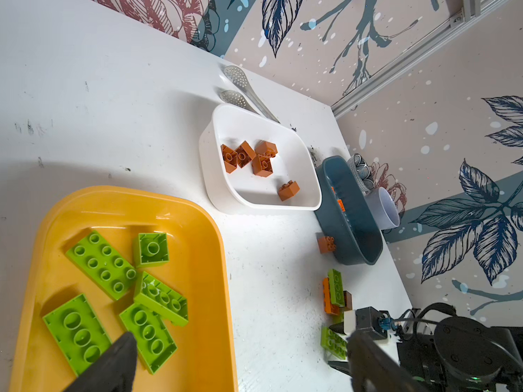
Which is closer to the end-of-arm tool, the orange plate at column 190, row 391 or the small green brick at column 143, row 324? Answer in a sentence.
Weighing the orange plate at column 190, row 391 against the small green brick at column 143, row 324, the one closer to the hand is the small green brick.
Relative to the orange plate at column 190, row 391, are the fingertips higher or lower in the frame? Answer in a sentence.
In the frame, the fingertips appear higher than the orange plate at column 190, row 391.
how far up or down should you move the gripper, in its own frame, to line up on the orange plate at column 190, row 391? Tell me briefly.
Move the gripper 19.0 cm down.
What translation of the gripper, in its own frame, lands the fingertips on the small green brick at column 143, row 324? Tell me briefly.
Move 9.5 cm left, 11.5 cm down and 10.1 cm forward.
